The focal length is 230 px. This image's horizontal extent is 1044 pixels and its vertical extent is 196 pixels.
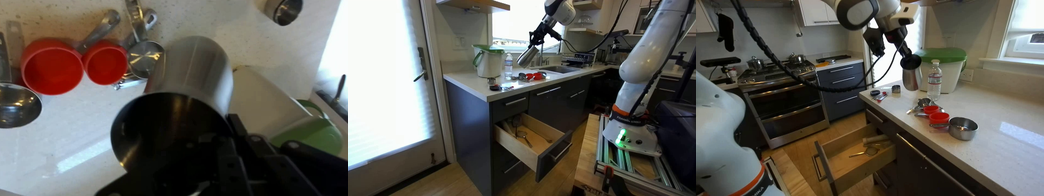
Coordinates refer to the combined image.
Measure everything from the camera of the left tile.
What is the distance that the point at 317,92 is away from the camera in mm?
817

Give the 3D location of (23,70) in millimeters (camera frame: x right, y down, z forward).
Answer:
(-182, -34, 287)

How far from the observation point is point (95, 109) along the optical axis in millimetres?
442

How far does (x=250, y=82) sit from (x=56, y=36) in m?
0.350

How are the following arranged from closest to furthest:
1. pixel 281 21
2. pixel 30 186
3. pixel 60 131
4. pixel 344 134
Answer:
pixel 281 21 < pixel 60 131 < pixel 30 186 < pixel 344 134

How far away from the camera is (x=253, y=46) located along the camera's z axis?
47.1 cm

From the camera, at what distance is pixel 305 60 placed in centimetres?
56.9

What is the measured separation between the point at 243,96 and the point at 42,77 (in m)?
0.344

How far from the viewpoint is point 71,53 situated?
1.061ft

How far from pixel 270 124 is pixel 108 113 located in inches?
12.04

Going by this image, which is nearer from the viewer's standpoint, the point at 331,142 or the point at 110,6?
the point at 110,6

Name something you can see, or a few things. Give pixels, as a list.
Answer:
- tin [197,65]

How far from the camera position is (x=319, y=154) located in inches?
4.29

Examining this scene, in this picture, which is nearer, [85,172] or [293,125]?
[293,125]

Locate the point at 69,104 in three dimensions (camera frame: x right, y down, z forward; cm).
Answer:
(-18.3, 1.1, 41.1)

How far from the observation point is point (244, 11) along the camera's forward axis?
400 millimetres

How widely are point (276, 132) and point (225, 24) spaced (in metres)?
0.205

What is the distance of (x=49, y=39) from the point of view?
1.033 feet
